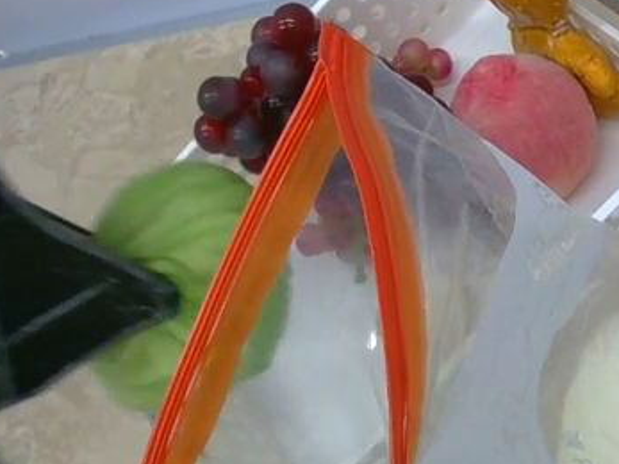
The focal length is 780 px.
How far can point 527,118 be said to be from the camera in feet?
1.136

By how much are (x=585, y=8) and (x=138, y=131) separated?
36.3 centimetres

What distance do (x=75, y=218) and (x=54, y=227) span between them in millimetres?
366

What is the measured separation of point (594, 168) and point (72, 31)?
502mm

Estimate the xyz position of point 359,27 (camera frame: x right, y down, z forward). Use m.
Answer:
(0.029, -0.112, 0.442)

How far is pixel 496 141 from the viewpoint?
35.3 cm

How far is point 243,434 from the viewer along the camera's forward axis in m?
0.368

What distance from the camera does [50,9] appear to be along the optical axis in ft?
2.313

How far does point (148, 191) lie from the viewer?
0.311 m

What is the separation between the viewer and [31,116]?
710 millimetres

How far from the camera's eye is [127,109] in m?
0.633

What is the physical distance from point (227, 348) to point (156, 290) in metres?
0.131

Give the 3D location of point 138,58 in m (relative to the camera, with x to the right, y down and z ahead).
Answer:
(-0.133, -0.136, 0.652)

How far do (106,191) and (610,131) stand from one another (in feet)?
1.242

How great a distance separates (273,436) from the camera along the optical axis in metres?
0.371

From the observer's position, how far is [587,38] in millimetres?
370

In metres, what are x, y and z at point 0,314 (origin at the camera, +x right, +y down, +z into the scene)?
(-0.095, 0.027, 0.253)
